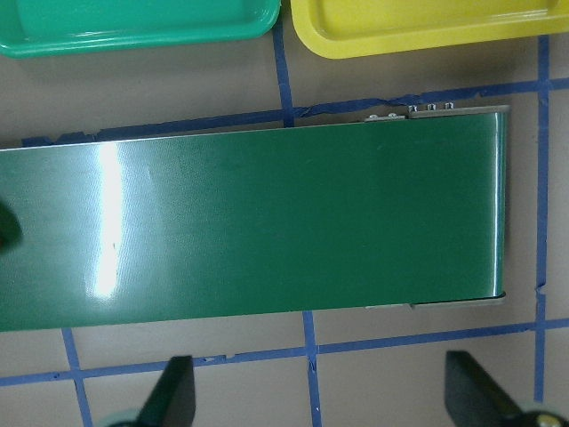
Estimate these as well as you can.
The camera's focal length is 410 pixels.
The picture puts the point at (198, 25) at a depth of 0.357 m.
Seen from the camera, the point at (379, 368) lies at a depth of 0.430 m.
The distance separating the point at (195, 20) and the point at (198, 25) is roughly 0.006 m.
From the lens, the point at (528, 36) is about 0.339 m away.
Along the camera's viewing axis, the point at (490, 333) is 0.423 m out.
